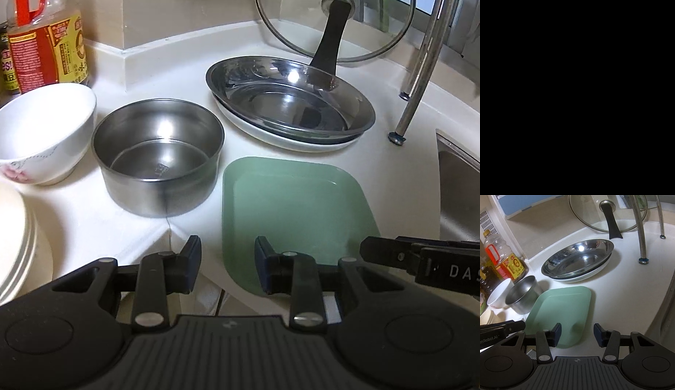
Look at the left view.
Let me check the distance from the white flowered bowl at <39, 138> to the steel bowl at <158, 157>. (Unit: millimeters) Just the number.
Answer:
137
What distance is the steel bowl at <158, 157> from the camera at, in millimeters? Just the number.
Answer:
265
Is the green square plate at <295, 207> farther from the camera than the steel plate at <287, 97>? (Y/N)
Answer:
N.
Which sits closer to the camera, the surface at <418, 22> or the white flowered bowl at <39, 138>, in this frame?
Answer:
white flowered bowl at <39, 138>
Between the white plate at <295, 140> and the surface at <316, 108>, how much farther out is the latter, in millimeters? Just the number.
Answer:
94
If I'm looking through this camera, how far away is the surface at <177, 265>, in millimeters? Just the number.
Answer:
98
